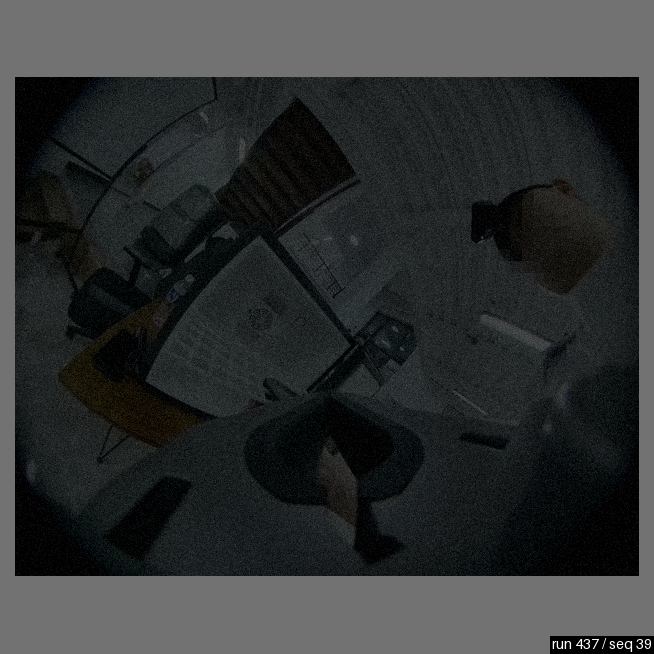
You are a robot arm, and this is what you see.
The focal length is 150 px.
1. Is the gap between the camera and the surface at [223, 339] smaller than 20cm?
No.
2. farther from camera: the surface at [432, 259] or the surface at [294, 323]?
The surface at [432, 259].
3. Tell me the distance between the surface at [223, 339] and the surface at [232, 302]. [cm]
Approx. 19cm.
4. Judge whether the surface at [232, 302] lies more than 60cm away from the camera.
No.
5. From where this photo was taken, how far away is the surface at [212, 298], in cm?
Approx. 38cm.
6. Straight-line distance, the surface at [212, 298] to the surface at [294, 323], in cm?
Approx. 30cm.
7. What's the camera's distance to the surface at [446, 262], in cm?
Approx. 153cm.
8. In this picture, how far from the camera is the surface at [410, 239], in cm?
Approx. 161cm.
